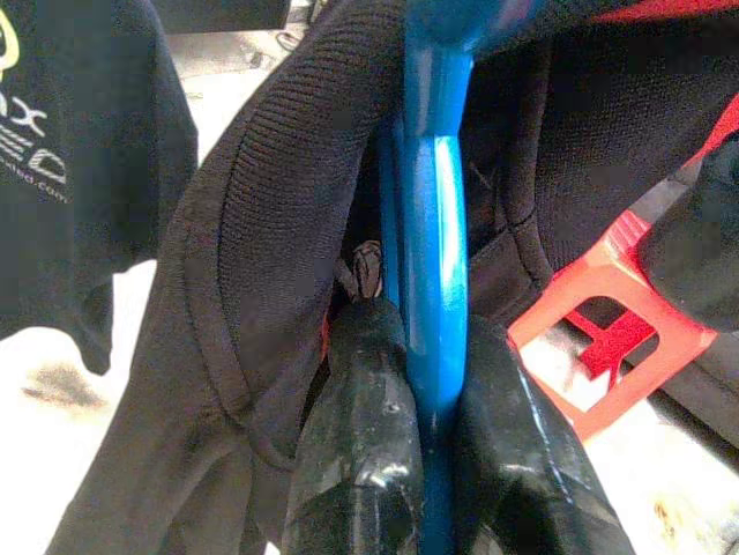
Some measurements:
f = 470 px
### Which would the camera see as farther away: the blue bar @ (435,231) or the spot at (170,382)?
spot at (170,382)

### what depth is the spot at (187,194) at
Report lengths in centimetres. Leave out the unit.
9.2

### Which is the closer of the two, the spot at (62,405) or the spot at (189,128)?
spot at (189,128)

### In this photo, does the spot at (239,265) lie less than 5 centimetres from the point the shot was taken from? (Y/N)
N.

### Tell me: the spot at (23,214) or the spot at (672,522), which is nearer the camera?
spot at (23,214)

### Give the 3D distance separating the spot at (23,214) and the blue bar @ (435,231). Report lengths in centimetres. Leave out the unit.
54.2

